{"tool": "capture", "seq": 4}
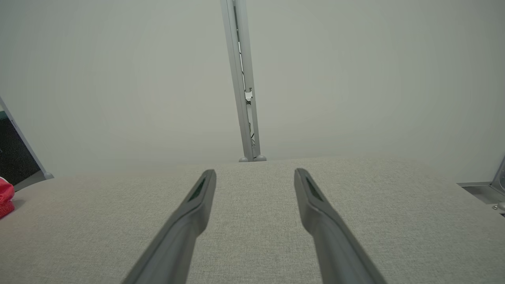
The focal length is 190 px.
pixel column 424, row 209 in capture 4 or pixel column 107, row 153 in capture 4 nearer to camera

pixel column 424, row 209 in capture 4

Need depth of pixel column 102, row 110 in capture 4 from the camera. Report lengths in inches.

29

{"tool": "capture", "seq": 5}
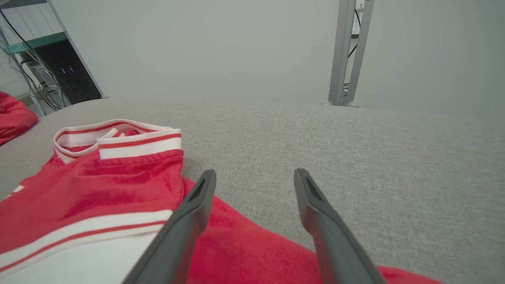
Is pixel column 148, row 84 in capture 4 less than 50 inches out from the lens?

yes

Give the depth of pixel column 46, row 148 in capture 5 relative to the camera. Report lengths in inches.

10

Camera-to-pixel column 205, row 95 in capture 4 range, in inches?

27

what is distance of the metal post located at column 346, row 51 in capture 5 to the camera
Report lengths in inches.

18

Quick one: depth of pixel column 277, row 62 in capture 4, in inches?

25

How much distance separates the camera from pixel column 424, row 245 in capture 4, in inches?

9

